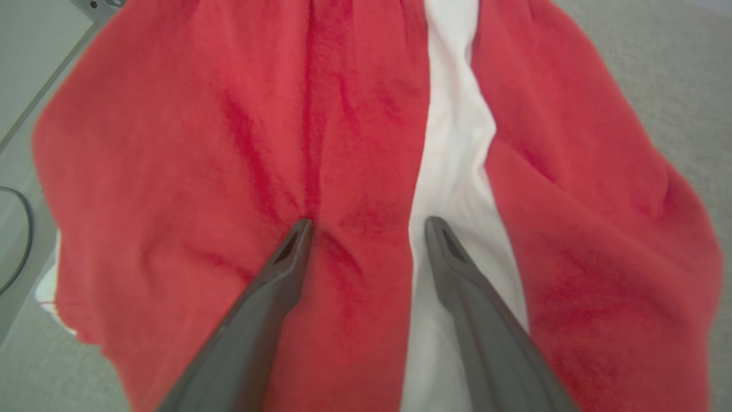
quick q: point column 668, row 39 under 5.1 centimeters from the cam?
Nope
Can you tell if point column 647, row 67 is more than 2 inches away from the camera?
Yep
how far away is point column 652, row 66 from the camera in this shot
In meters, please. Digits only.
0.115
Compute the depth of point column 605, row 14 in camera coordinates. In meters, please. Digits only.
0.124
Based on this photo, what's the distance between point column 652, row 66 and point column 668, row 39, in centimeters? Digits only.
2.3
